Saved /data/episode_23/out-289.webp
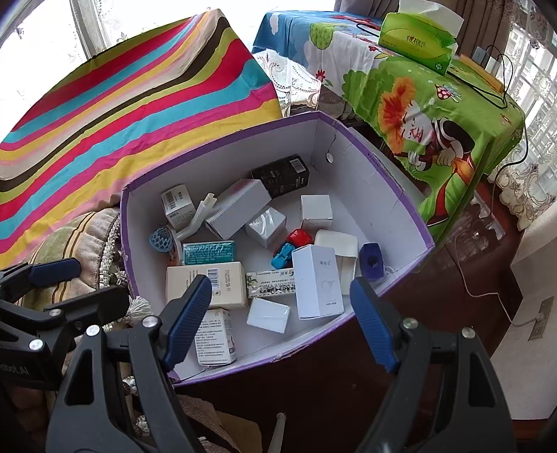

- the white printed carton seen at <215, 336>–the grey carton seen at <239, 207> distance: 16.2 cm
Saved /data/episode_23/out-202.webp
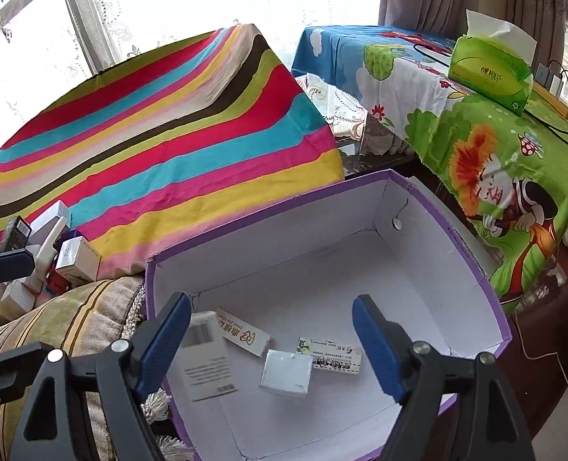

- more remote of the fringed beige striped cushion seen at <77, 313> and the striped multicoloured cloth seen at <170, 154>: the striped multicoloured cloth
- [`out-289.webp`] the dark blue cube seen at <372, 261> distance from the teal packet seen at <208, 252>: 21.9 cm
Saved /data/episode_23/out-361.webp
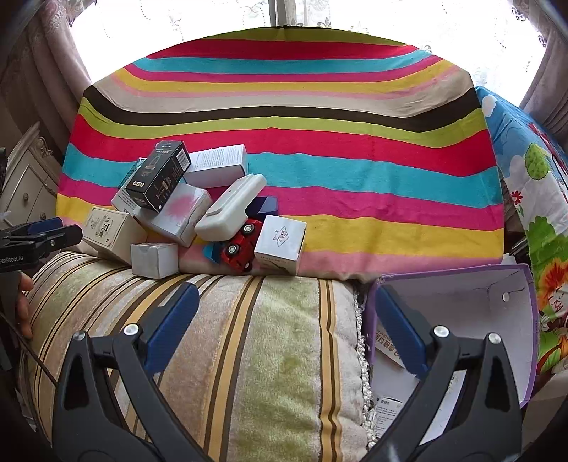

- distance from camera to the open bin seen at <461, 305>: 22.7 cm
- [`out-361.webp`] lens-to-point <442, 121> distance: 31.6 cm
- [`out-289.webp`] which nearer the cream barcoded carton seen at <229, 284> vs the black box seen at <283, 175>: the cream barcoded carton
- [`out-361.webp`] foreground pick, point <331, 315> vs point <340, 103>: point <331, 315>
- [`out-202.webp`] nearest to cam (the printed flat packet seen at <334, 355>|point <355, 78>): the printed flat packet seen at <334, 355>
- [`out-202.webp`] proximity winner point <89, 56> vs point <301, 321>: point <301, 321>
